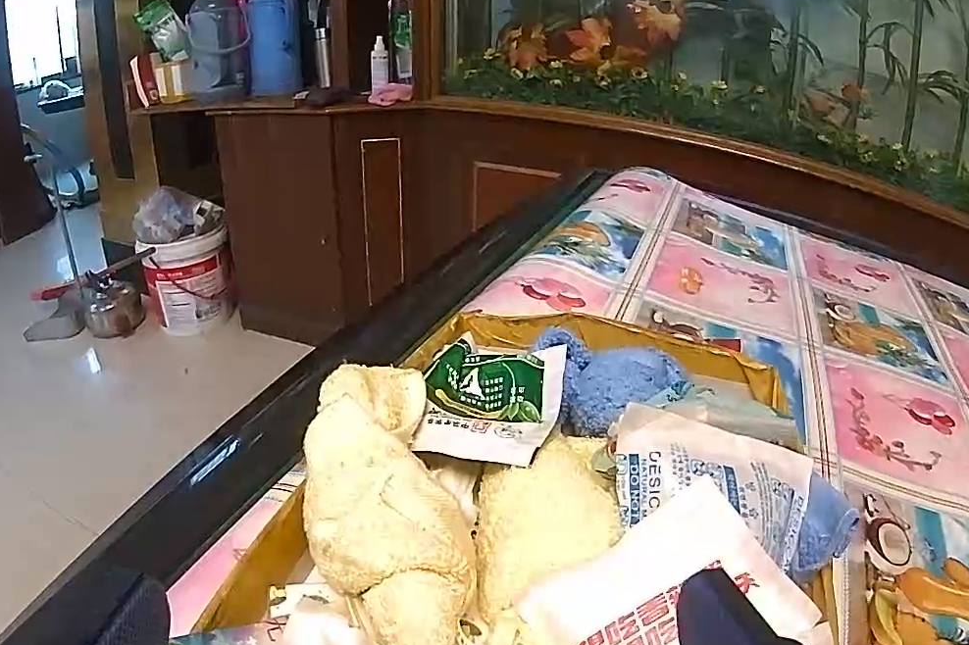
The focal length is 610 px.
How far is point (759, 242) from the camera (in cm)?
55.7
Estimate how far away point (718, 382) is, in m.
0.296
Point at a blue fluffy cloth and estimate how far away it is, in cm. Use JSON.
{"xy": [619, 384], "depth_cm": 25.9}
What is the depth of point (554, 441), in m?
0.216
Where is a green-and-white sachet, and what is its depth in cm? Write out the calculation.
Position in the image: (490, 391)
Opposite edges: (425, 389), (560, 410)
Size in pixels = √((560 - 425)² + (410 - 389)²) = 137 px
Real size ≈ 5.5 cm
Distance = focal length × real size / size in pixels = 610 × 5.5 / 137 = 24.5 cm
